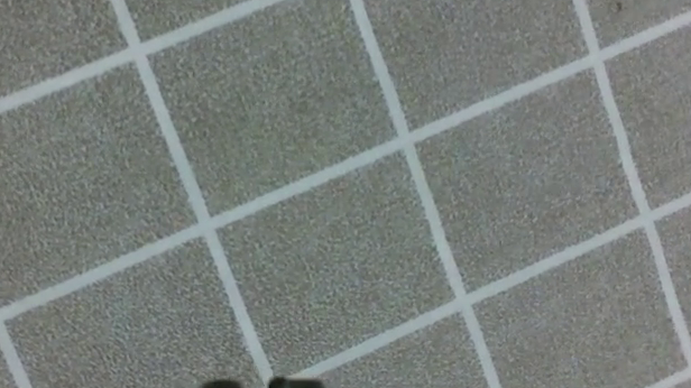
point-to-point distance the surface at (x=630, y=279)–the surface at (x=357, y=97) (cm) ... 8.2
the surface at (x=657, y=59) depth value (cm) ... 24.8
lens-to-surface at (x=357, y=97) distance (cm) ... 22.6
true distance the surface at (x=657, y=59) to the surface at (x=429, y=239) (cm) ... 7.0
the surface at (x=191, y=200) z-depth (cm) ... 21.6
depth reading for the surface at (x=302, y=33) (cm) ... 22.1
